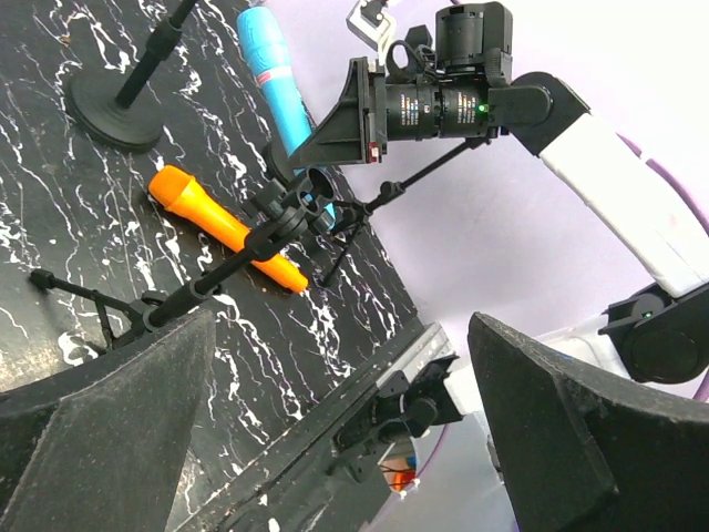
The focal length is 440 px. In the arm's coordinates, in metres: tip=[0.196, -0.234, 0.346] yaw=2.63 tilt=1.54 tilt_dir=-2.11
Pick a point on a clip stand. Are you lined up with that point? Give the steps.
Clip stand: pixel (294, 210)
Going straight down, the gripper lands at: (36, 472)
Offset right in the image ≈ 0.014 m
Offset up in the image ≈ 0.101 m
Image right, in the arm's axes = (cos(yaw), sin(yaw)) = (cos(2.63), sin(2.63)) = (-0.872, 0.490)
Image up, in the arm's axes = (-sin(yaw), cos(yaw)) = (-0.490, -0.872)
Move = offset right × image right + offset up × image up = 0.014 × (-0.872, 0.490) + 0.101 × (-0.490, -0.872) = (-0.062, -0.081) m
Goal = tip + move = (0.196, -0.234) + (-0.062, -0.081) = (0.134, -0.315) m
Distance to move = √((-0.062)² + (-0.081)²) = 0.102 m
Lined up (within 0.02 m)? 0.102 ≥ 0.02, so no
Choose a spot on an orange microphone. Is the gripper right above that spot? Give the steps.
Orange microphone: pixel (173, 187)
Going straight down, the gripper lands at: (36, 472)
Offset right in the image ≈ 0.011 m
Offset up in the image ≈ 0.289 m
Image right, in the arm's axes = (cos(yaw), sin(yaw)) = (cos(2.63), sin(2.63)) = (-0.872, 0.490)
Image up, in the arm's axes = (-sin(yaw), cos(yaw)) = (-0.490, -0.872)
Move = offset right × image right + offset up × image up = 0.011 × (-0.872, 0.490) + 0.289 × (-0.490, -0.872) = (-0.151, -0.247) m
Goal = tip + move = (0.196, -0.234) + (-0.151, -0.247) = (0.045, -0.481) m
Distance to move = √((-0.151)² + (-0.247)²) = 0.289 m
Lined up (within 0.02 m)? 0.289 ≥ 0.02, so no
